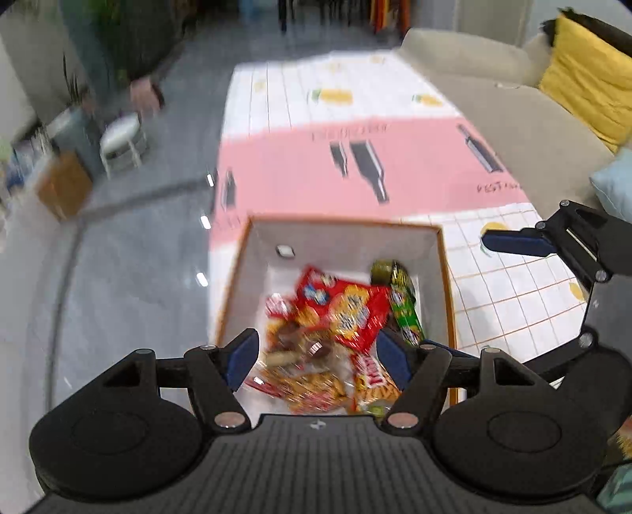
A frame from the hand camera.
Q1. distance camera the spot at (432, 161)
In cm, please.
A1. about 52.3 cm

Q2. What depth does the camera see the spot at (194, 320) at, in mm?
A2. about 828 mm

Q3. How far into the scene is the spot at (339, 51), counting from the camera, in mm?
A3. about 1905 mm

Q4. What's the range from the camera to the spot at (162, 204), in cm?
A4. about 109.1 cm

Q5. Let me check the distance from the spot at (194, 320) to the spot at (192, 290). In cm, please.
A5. about 10.7 cm

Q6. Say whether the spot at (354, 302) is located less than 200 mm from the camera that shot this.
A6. no

